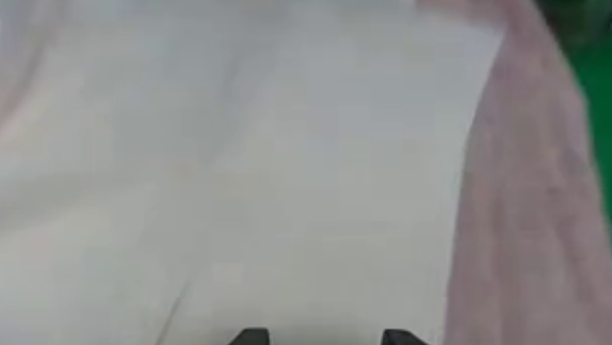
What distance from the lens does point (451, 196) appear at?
132 mm

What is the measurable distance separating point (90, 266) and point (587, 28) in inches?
12.70

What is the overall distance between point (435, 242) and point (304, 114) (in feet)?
0.128

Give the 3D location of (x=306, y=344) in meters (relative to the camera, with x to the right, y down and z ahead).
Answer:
(0.000, 0.030, 0.110)

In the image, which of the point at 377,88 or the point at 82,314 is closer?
the point at 82,314

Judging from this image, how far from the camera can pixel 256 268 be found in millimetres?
117

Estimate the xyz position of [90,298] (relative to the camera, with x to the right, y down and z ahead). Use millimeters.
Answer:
(-38, 22, 109)

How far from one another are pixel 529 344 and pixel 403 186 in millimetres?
42

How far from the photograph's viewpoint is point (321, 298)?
115 millimetres

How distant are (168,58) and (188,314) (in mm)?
62

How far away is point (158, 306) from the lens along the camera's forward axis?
110 mm

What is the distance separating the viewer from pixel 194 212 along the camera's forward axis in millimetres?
122

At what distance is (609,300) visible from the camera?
0.480ft

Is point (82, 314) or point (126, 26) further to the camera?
point (126, 26)

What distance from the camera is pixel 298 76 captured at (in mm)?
147

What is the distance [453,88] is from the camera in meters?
0.148

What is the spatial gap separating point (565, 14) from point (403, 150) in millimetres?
264

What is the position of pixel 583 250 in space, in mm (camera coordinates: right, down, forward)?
(64, 18, 153)

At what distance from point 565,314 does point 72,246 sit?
4.06 inches

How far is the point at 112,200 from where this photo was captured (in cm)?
12.1
